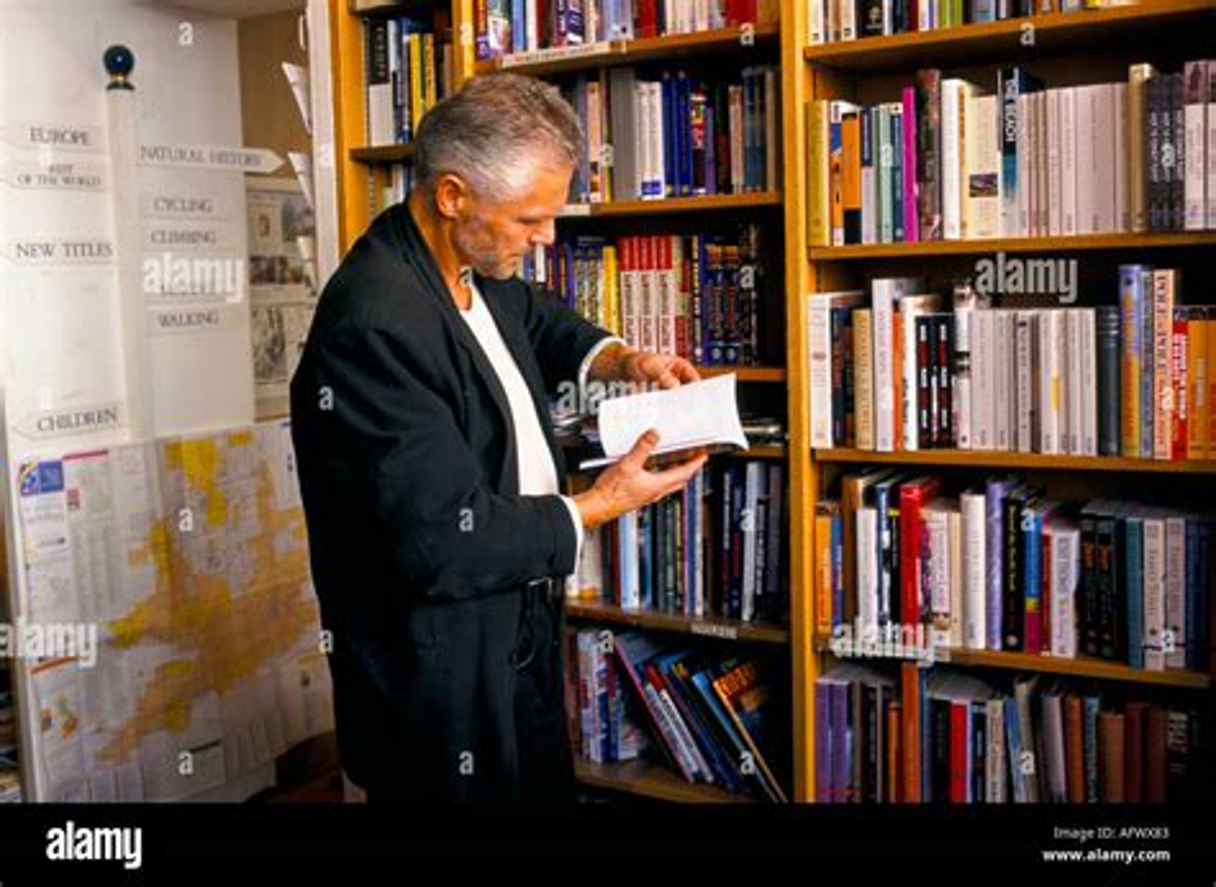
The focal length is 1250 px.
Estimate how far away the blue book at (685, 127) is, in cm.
239.8
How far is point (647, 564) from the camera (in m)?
2.518
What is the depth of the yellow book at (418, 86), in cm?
266.9
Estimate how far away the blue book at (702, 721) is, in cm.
245.5
